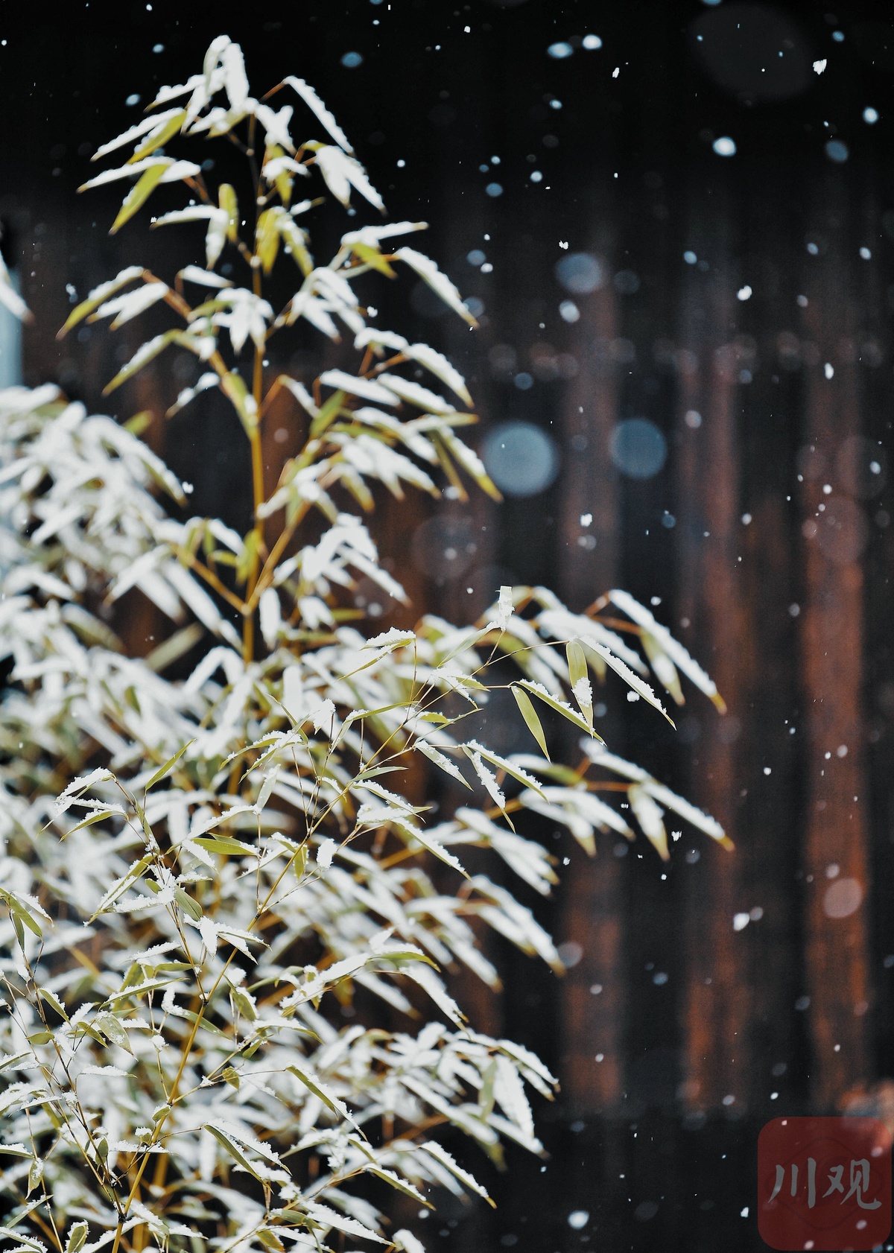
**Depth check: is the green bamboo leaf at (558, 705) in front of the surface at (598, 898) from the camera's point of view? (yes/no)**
yes

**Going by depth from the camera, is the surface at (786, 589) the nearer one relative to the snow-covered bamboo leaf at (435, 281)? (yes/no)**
no

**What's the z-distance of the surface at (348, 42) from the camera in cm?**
approximately 102.9 centimetres

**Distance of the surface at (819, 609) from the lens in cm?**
approximately 107.2 centimetres

